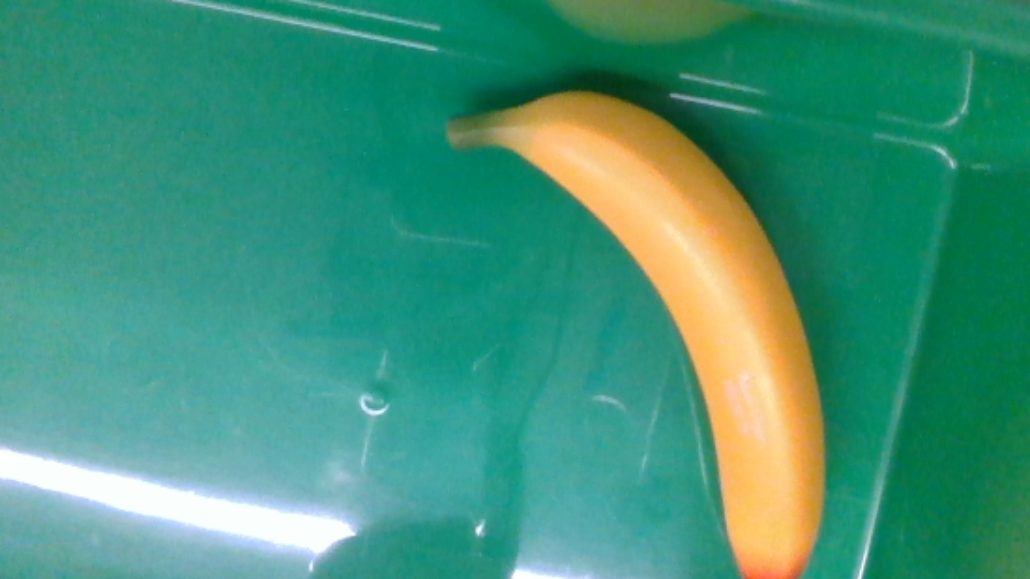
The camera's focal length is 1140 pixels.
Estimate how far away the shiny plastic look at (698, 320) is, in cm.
35.2
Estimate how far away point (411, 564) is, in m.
0.384
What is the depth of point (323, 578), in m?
0.382
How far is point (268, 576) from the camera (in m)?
0.381
